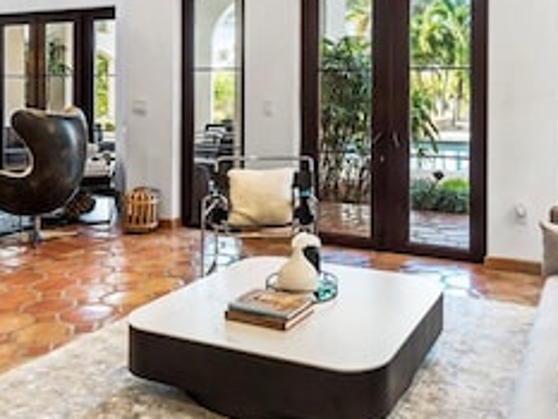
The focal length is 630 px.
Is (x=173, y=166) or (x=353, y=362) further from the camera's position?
(x=173, y=166)

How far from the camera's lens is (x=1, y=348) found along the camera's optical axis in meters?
3.40

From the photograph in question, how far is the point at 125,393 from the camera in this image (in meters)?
2.88

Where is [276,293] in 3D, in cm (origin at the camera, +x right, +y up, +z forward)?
(0, -33, 285)

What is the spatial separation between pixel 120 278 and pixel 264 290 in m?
1.93

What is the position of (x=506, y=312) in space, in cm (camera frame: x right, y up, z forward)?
(132, -56, 372)

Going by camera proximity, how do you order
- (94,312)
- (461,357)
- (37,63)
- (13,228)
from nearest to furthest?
(461,357)
(94,312)
(13,228)
(37,63)

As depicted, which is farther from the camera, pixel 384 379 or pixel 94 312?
pixel 94 312

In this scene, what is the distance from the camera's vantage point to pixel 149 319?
276 cm

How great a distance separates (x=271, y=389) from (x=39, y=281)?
8.44 feet

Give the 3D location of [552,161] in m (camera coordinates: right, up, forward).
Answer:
(1.94, 0.35, 4.37)

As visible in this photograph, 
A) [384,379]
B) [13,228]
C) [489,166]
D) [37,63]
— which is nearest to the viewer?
[384,379]

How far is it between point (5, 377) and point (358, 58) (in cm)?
331

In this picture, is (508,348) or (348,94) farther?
(348,94)

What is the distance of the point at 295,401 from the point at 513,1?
329cm

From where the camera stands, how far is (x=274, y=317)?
2.62 metres

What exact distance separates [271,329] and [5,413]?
42.9 inches

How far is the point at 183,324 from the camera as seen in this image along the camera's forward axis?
2.71m

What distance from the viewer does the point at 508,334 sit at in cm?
340

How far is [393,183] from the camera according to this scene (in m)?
5.04

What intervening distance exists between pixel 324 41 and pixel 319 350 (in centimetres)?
336

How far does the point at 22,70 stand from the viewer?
27.1ft

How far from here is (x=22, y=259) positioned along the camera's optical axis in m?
5.03
